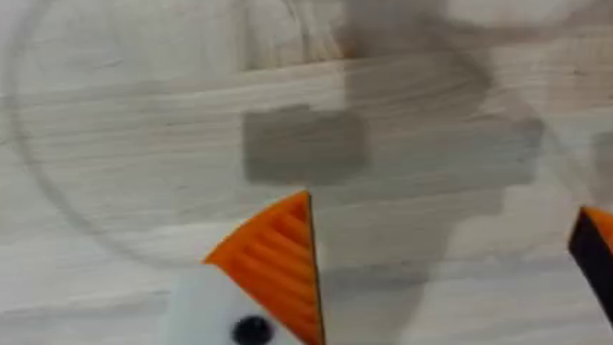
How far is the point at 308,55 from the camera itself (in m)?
0.324

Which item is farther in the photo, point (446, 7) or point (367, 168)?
point (367, 168)

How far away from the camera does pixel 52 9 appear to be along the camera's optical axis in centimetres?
31.7

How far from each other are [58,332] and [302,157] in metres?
0.217

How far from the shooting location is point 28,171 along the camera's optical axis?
0.343m

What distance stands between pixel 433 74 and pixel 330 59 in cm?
6.5

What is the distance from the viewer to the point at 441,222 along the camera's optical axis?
0.354 metres

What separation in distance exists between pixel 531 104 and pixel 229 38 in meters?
0.193

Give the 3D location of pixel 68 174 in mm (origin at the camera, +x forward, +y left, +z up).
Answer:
(344, 152, -2)

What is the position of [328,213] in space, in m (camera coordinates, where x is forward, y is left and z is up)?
(0.352, -0.015, -0.028)

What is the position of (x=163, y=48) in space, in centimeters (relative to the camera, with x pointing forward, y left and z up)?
(32.3, 8.5, 7.4)

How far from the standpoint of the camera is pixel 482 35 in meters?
0.321

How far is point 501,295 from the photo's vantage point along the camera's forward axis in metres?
0.369

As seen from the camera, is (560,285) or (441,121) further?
(560,285)

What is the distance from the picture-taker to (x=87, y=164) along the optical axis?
34.2 cm

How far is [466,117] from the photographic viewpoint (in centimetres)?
33.5

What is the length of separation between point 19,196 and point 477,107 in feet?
0.985

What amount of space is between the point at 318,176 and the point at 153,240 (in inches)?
4.74

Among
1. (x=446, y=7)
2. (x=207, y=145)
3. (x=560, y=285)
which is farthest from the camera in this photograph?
(x=560, y=285)

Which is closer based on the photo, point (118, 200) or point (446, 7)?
point (446, 7)

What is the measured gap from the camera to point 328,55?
0.324 m

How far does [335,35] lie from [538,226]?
189 millimetres

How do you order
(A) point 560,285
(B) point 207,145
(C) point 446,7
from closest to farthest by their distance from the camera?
1. (C) point 446,7
2. (B) point 207,145
3. (A) point 560,285
